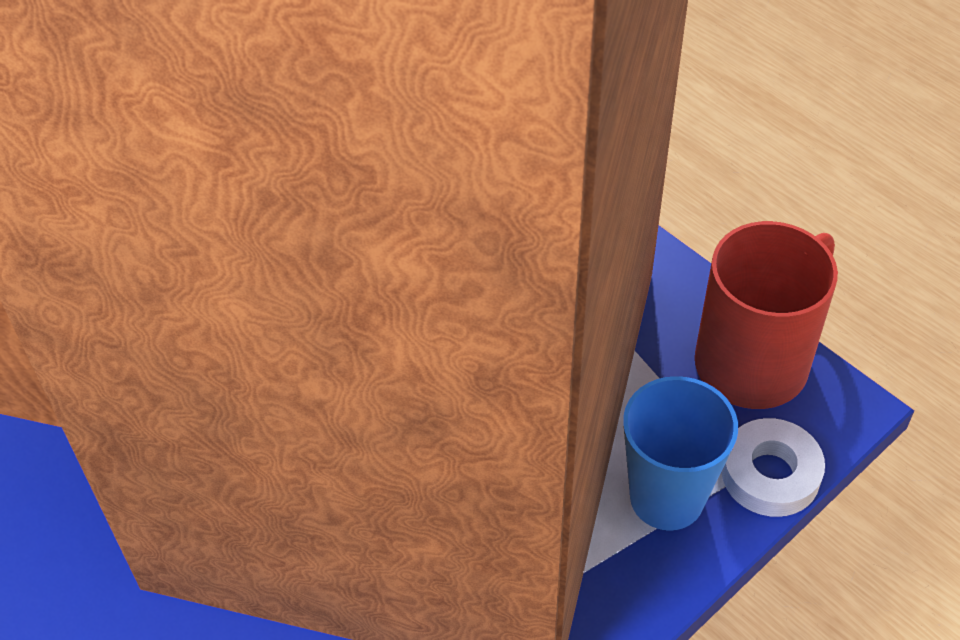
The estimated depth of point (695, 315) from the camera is 1046 mm.
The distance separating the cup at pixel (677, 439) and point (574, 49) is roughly 531 mm.
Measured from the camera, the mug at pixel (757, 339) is 926 mm away.
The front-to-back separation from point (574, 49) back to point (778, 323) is 467 mm.
